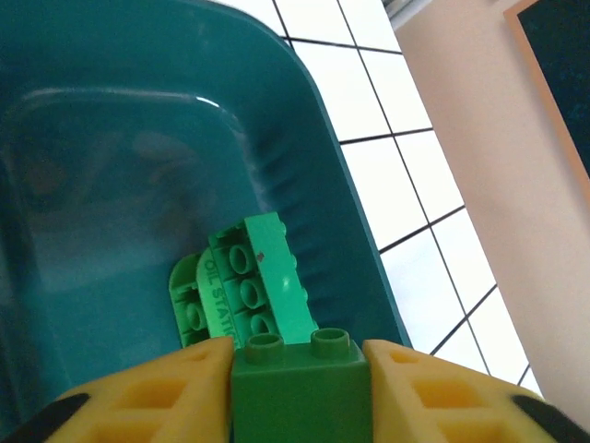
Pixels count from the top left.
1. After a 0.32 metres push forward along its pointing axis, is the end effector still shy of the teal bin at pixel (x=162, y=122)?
No
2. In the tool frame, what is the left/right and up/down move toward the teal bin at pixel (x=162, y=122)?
Left 7.8 centimetres, up 3.1 centimetres
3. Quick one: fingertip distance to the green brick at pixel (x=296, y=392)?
1.8 centimetres
